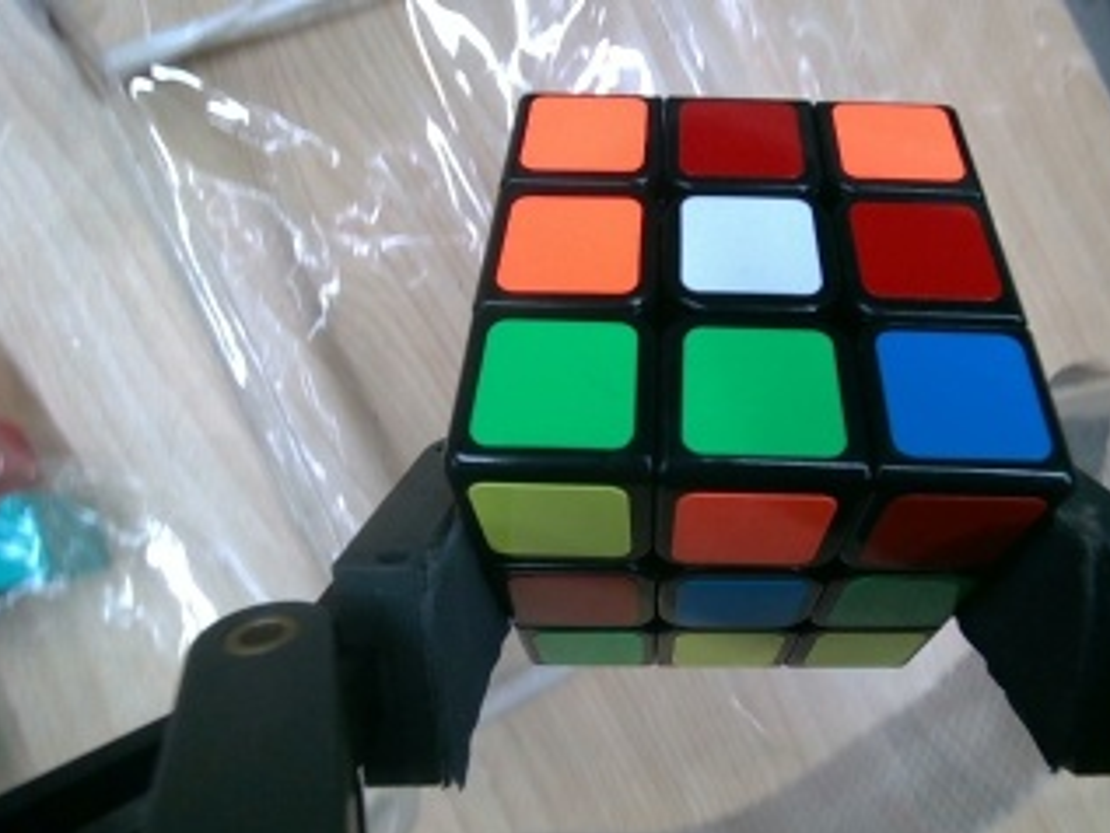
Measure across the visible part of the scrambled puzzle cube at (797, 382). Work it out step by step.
Real span ≈ 5.6 cm
Edge pixels: (464, 378), (1045, 385)
Span in the image = √((1045 − 464)² + (385 − 378)²) = 581 px
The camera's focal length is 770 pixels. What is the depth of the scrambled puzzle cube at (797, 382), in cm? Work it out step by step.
Distance from the camera = focal length × real span / span in the image = 770 × 5.6 / 581 = 7.4 cm
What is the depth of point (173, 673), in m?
0.231
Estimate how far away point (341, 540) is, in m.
0.245
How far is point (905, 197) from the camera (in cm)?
8.4
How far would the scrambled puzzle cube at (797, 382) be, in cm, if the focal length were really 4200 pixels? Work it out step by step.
Distance from the camera = focal length × real span / span in the image = 4200 × 5.6 / 581 = 40.5 cm
